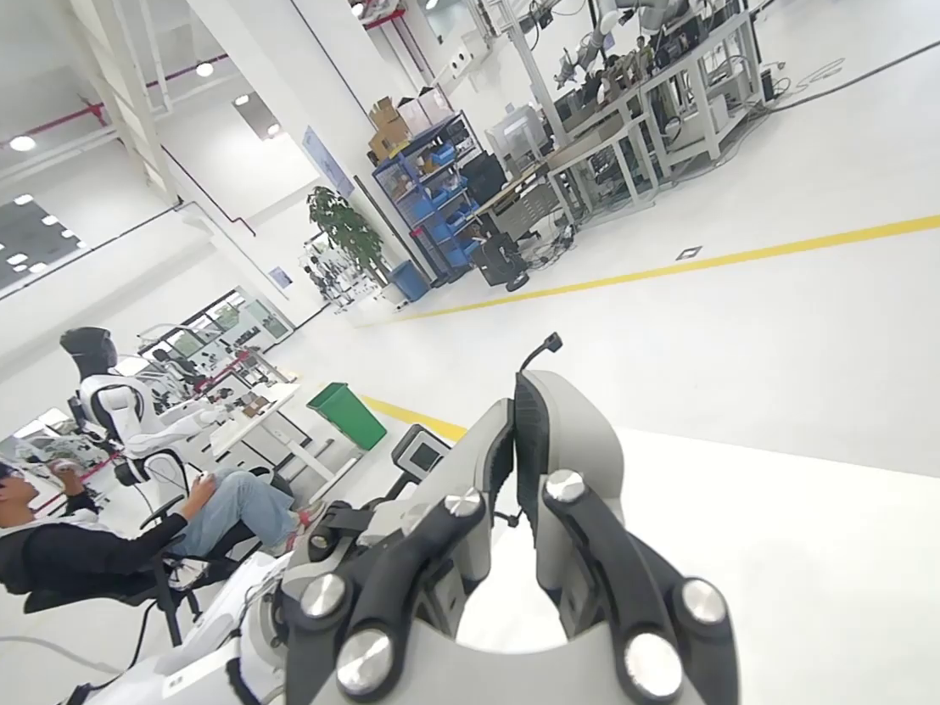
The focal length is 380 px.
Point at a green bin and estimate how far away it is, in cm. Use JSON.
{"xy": [334, 404], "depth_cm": 241.2}
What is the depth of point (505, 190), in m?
3.864
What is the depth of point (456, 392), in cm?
258.7
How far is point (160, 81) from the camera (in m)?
5.038
